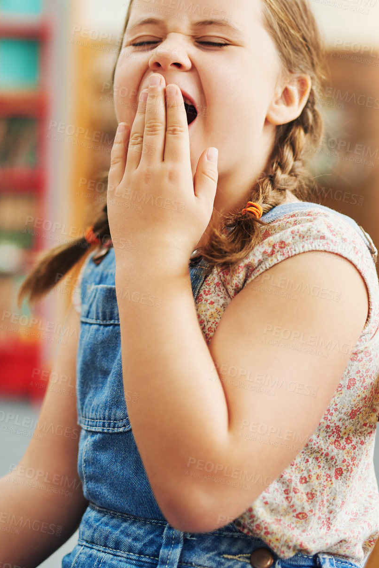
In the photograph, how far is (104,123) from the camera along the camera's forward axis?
354cm

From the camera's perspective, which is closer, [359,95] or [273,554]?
[273,554]

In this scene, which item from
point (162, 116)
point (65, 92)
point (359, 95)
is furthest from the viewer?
point (359, 95)

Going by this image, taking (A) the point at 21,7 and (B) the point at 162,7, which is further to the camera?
(A) the point at 21,7

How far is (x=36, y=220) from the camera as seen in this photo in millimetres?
3387

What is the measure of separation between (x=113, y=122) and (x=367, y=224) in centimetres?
193

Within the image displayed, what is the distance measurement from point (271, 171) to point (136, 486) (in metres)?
0.38

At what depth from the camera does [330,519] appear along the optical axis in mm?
623

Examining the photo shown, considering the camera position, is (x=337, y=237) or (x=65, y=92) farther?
(x=65, y=92)

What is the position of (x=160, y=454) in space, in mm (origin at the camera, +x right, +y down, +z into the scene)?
(-23, 138, 533)

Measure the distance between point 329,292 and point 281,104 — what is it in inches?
11.6

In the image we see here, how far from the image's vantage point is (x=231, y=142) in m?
0.68

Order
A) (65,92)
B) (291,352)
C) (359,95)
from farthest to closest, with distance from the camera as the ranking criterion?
(359,95), (65,92), (291,352)

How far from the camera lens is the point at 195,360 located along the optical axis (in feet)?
1.76

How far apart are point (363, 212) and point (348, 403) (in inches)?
154

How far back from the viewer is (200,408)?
0.52m

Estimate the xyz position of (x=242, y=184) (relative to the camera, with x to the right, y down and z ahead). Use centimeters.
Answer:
(6, -11, 73)

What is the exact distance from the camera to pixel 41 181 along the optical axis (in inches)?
128

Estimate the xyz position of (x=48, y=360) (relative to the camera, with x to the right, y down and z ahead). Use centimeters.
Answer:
(-74, 40, 339)

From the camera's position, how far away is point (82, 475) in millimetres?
710

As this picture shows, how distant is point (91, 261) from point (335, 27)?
367 centimetres

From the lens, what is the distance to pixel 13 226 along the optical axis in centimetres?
345

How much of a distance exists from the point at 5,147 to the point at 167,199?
2.99m
